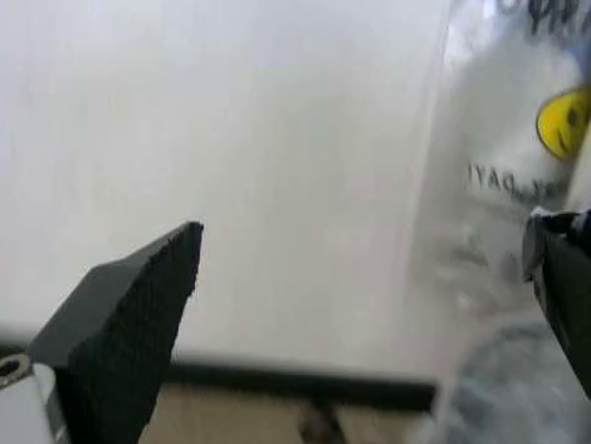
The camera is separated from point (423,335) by 22 inches.
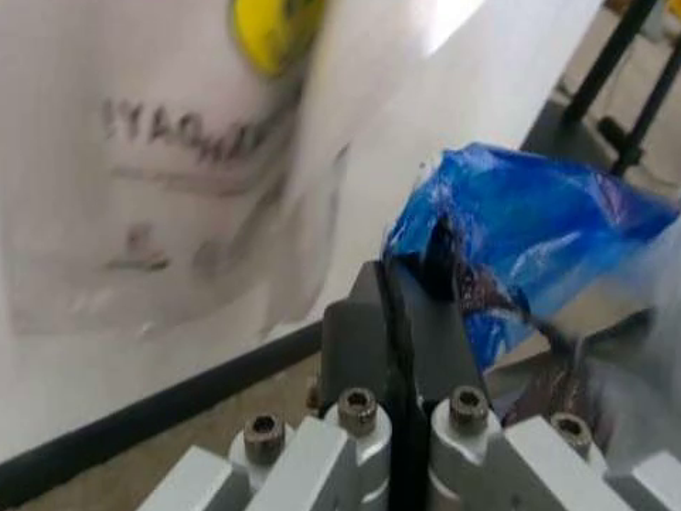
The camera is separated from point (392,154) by 19 inches.
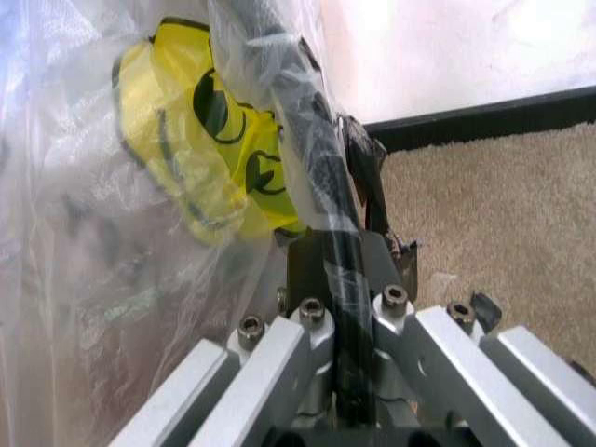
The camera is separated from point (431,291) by 16 inches.
